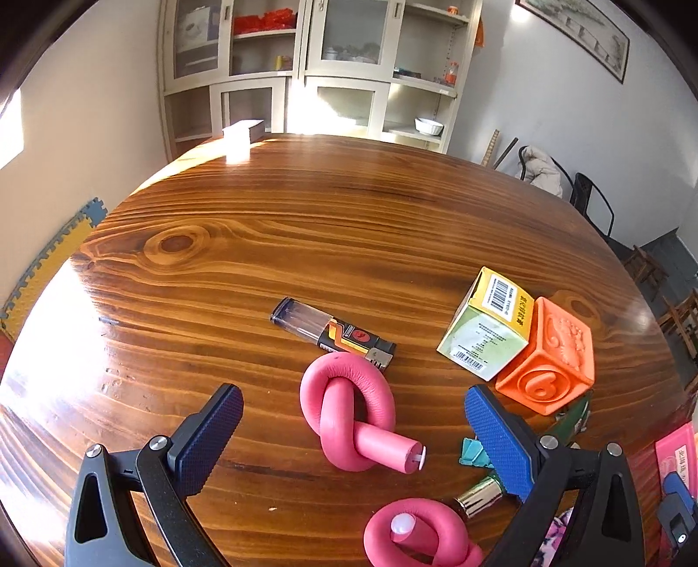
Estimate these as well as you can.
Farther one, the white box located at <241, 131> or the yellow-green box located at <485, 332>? white box
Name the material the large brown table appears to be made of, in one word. Wood
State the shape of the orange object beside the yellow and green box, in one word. Cube
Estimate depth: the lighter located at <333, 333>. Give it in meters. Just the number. 0.167
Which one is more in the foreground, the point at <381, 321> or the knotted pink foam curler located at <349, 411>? knotted pink foam curler located at <349, 411>
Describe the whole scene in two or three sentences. A glossy brown table holds a lighter, two pink knotted objects, a yellow and green box, an orange cube and a few other small items near a pair of gripper jaws with blue pads. Behind the table is a pale cabinet with glass doors and open shelves, and a framed picture hangs on the wall to the right. Sunlight falls across parts of the table and cabinet.
